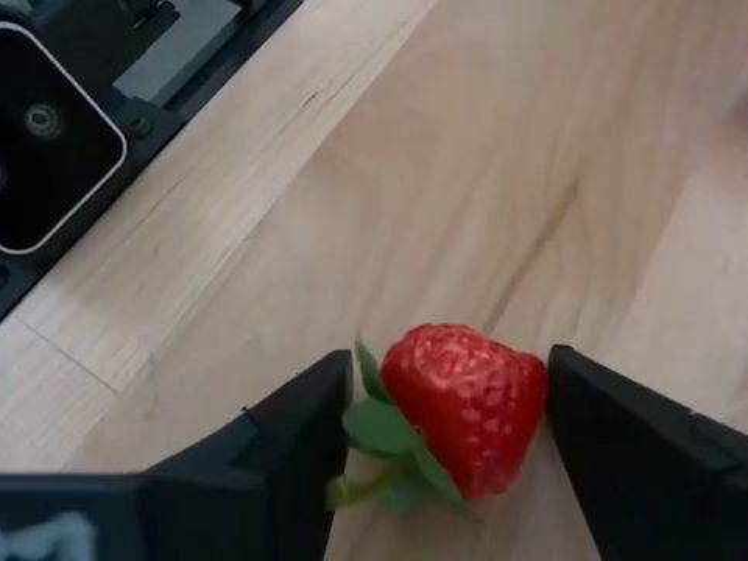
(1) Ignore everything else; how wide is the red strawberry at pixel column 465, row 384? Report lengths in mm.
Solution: 25
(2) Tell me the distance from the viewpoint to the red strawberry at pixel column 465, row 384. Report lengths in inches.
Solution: 3.3
